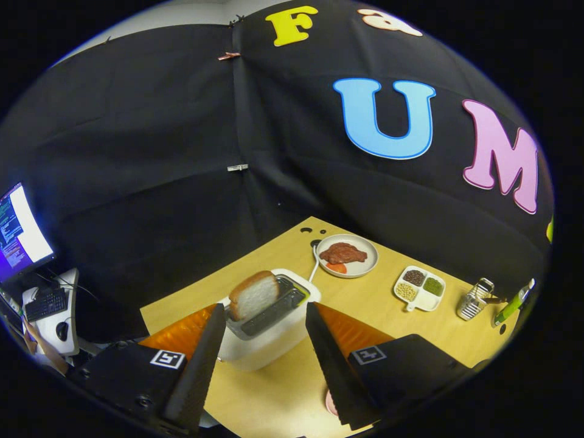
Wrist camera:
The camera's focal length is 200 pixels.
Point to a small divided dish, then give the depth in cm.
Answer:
(x=420, y=287), 45.8 centimetres
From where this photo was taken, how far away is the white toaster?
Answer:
24.8 centimetres
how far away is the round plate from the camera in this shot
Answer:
61.0 centimetres
